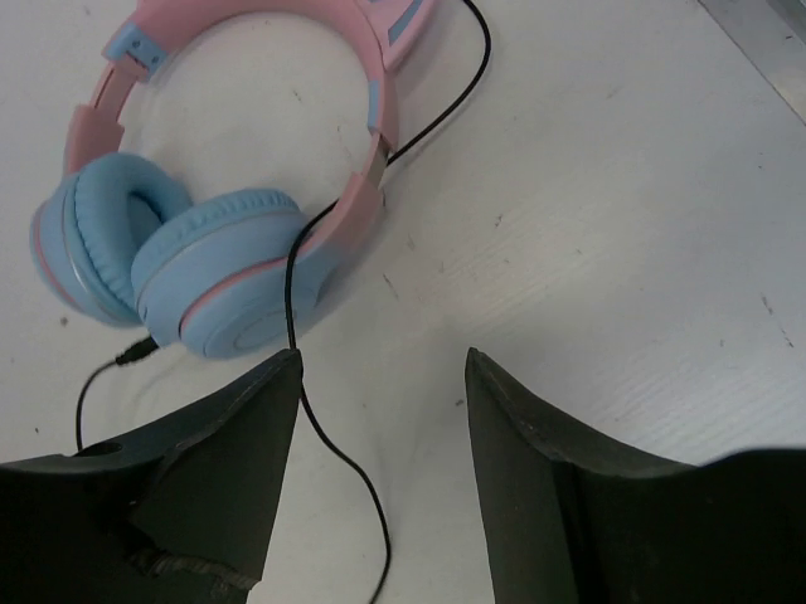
1. If you stood in front of the camera facing into its lens, which hand would be on the side of the headphones: right or left?
1: left 2: right
2: right
2. In the camera image, which one lacks the other on its right side: the pink headband or the headphones?
1: the headphones 2: the pink headband
2: the pink headband
3. For someone facing the camera, would it be right to tell them the ear cup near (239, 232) is on their right compared to the pink headband?
1: no 2: yes
2: yes
4. From the camera's view, to which side is the ear cup displaced from the gripper, right or left?
1: right 2: left
2: left
